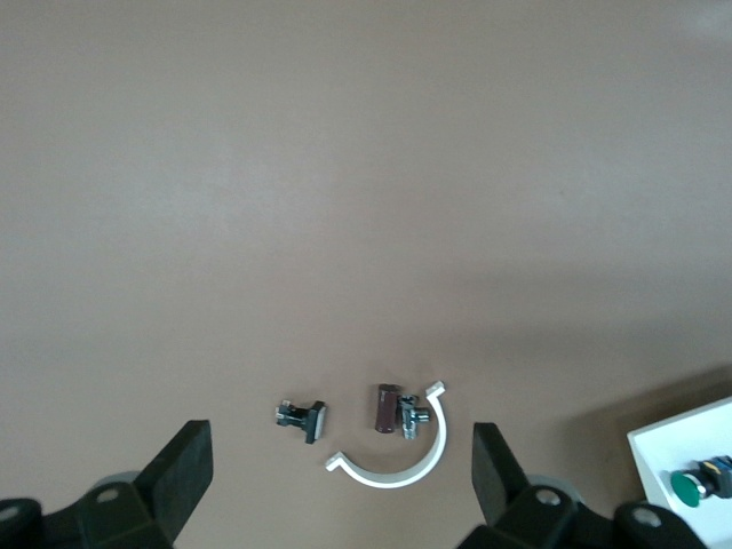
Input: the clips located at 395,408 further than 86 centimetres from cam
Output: No
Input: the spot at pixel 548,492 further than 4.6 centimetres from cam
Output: Yes
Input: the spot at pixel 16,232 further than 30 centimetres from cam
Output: Yes
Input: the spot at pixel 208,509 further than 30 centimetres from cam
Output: Yes
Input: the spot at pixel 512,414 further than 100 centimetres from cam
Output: No
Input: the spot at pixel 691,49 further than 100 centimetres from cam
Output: No
